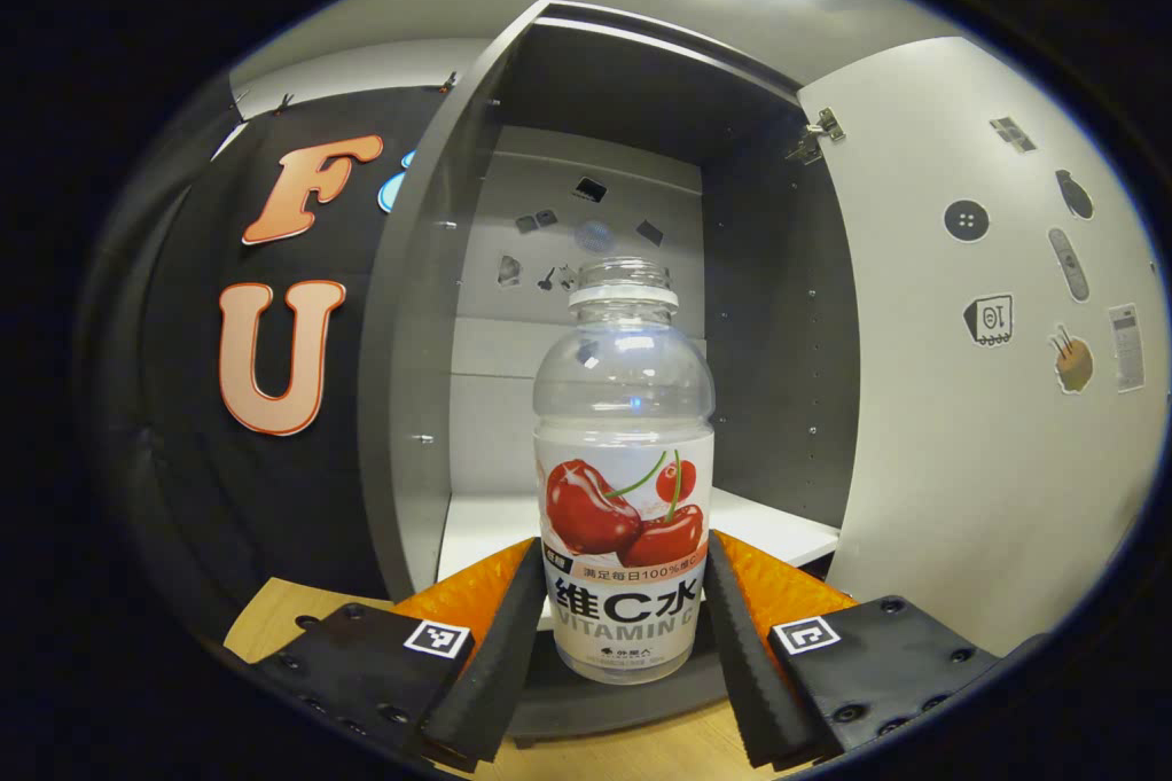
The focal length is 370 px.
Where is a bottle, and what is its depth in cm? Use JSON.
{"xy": [625, 387], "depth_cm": 10.4}
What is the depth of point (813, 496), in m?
0.322
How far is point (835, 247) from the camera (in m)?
0.313
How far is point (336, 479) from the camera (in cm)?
44.6
